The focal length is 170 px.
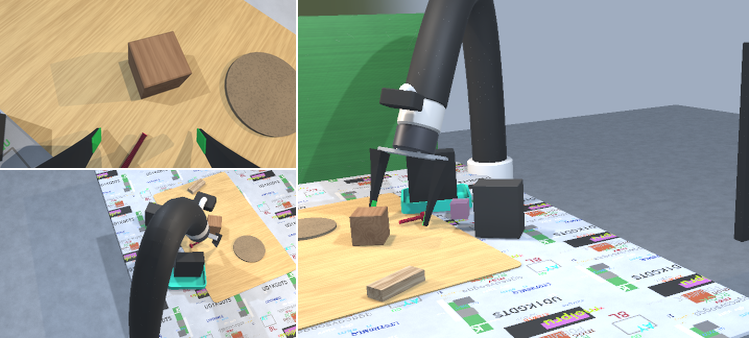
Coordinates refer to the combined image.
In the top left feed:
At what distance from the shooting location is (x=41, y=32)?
18.4 cm

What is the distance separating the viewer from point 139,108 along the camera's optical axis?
6.72 inches

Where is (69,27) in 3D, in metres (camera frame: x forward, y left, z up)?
(0.189, 0.086, 0.062)

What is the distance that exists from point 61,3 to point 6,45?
0.073 m

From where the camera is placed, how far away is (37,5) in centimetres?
19.4

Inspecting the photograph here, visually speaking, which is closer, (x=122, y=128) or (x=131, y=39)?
(x=122, y=128)

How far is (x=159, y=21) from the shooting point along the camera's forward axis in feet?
0.669

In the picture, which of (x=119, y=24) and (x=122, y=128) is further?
(x=119, y=24)

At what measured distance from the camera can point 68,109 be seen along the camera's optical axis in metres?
0.164

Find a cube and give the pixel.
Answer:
(157, 64)

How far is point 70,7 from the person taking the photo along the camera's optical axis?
197mm

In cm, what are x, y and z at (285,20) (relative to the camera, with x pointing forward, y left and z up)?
(22.7, -18.0, 8.3)

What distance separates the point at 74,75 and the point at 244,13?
219mm

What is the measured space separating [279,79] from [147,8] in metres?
0.170

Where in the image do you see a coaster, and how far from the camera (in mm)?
[262,94], 185 mm

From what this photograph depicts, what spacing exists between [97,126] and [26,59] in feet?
0.327

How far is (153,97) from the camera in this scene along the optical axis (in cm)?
17.5

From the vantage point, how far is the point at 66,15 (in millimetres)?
193

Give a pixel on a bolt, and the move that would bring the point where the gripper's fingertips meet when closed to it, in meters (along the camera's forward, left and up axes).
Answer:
(134, 151), offset (-0.005, 0.013, -0.013)

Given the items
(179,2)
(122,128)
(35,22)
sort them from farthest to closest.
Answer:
(179,2) → (35,22) → (122,128)
